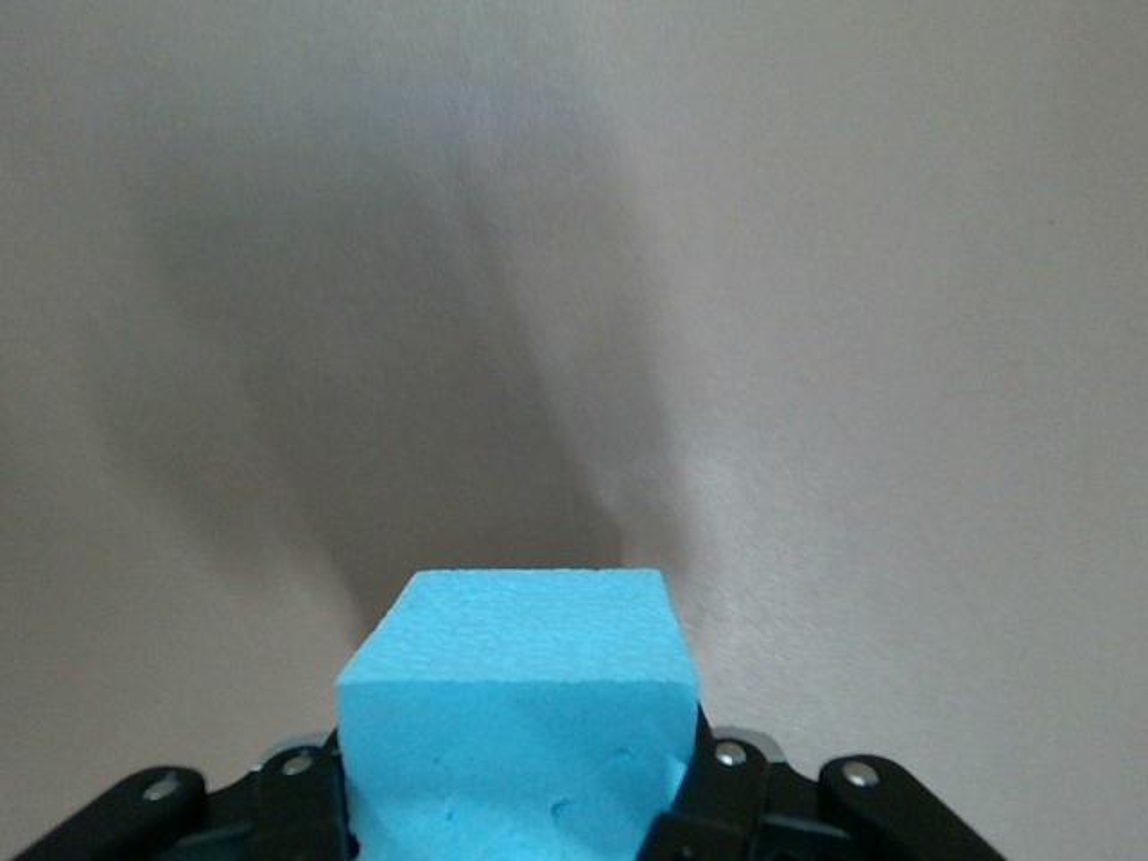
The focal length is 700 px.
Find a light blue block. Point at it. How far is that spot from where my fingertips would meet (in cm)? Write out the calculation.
Where the fingertips would meet: pixel (532, 686), depth ≈ 16.4 cm
Light blue block: pixel (515, 707), depth ≈ 10.8 cm
Forward = object depth − fingertip depth = 10.8 − 16.4 = -5.6 cm
Right of the fingertips ≈ 0.1 cm
Down from the fingertips ≈ -1.7 cm
Straight-line distance = √(forward² + right² + down²) = √((-5.6)² + 0.1² + (-1.7)²) = 5.9 cm
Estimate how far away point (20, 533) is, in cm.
18.5
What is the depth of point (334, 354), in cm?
18.2
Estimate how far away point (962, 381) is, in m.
0.18
